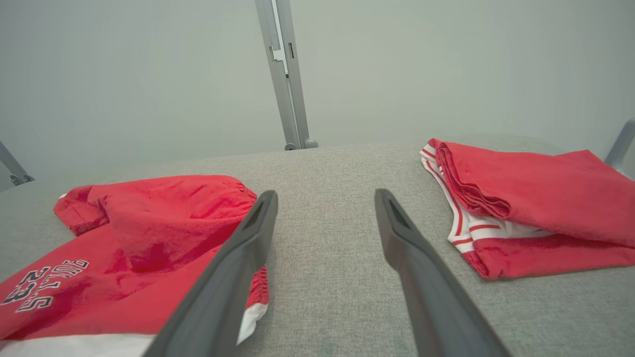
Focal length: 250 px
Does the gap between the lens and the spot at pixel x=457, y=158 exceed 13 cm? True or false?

True.

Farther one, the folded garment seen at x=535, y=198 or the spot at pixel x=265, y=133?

spot at pixel x=265, y=133

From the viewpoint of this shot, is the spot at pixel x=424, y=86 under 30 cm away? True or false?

False.

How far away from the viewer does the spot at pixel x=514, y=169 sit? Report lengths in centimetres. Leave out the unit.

24.5

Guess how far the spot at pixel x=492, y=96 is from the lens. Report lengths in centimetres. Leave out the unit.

56.0

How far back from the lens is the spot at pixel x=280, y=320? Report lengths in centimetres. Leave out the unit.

17.7

